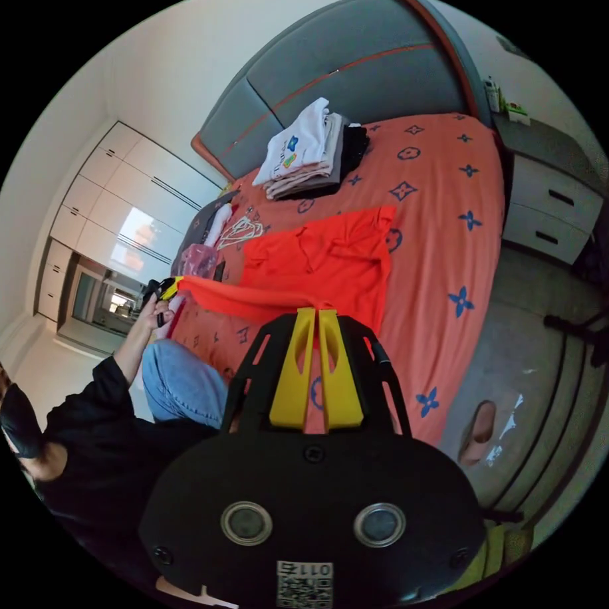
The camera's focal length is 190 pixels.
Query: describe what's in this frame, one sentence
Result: A fisheye view of a bedroom where a person in a black top and jeans holds a bright orange-red garment on a patterned bed with a yellow-tipped gripper, next to a stack of folded clothes.
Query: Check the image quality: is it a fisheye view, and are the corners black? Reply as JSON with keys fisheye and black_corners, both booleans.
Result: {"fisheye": true, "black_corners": true}
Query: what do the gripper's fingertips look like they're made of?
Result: They look like yellow plastic.
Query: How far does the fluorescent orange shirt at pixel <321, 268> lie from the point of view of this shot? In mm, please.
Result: 466
